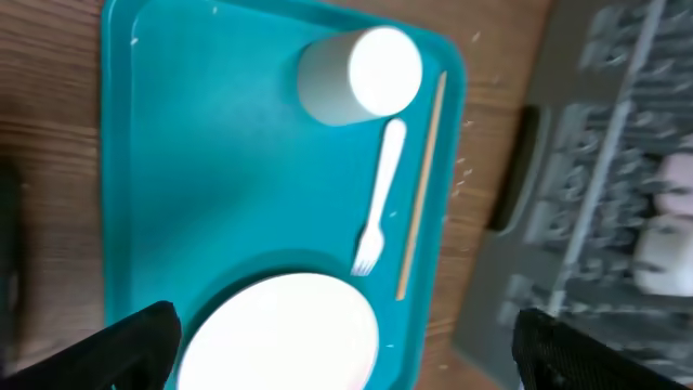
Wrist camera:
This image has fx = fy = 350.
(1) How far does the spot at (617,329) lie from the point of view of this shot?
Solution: Looks like 18.9 in.
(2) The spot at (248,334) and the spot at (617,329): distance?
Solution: Best guess: 19.5 in.
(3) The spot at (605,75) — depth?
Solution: 13.2 in from the camera.
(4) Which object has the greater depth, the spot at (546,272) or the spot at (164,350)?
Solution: I think the spot at (546,272).
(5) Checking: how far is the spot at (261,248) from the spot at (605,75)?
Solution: Estimated: 14.4 in.
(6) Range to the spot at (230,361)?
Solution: Estimated at 12.3 in.
